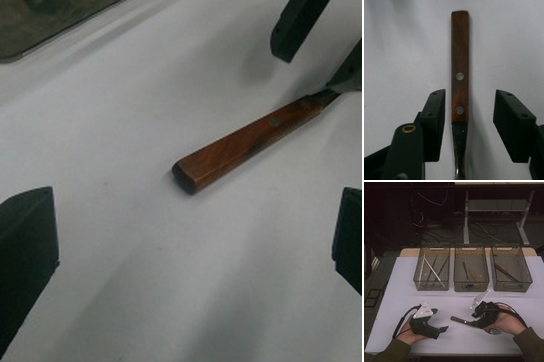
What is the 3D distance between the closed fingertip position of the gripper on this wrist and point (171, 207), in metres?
0.034

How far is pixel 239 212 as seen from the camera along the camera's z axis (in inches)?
5.91

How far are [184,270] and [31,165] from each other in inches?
3.40

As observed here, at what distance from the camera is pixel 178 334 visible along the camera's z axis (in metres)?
0.116

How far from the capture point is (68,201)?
0.142 meters

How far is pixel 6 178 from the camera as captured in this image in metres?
0.145

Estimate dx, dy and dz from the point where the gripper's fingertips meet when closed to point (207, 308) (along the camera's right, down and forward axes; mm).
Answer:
(5, 40, 8)

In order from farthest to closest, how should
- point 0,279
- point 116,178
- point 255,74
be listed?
point 255,74 > point 116,178 > point 0,279

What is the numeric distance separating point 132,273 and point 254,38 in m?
0.197

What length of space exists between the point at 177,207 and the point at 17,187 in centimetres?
7.2

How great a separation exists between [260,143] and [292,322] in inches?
3.35

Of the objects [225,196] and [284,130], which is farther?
[284,130]

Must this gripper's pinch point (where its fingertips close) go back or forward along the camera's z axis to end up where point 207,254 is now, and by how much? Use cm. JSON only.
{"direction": "forward", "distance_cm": 2.2}

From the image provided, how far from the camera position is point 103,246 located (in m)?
0.131

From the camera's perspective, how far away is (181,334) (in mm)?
116

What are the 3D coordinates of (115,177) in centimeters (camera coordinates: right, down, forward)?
(-3.1, -0.2, 15.3)

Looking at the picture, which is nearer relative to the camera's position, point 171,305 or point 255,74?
point 171,305

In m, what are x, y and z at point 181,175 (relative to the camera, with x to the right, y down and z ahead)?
(0.000, -0.002, 0.152)

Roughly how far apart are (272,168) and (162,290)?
0.277ft

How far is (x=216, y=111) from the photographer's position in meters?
0.190

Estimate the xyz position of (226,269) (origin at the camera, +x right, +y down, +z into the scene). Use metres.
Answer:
(0.018, 0.036, 0.133)

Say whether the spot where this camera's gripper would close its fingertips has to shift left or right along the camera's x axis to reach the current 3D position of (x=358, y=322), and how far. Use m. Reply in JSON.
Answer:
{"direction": "right", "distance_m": 0.063}

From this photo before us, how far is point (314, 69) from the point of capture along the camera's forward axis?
0.228 meters

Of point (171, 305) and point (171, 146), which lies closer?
point (171, 305)

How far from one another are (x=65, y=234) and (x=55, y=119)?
6.9 cm

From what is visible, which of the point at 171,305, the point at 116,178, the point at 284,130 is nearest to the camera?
the point at 171,305

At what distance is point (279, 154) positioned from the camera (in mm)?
175
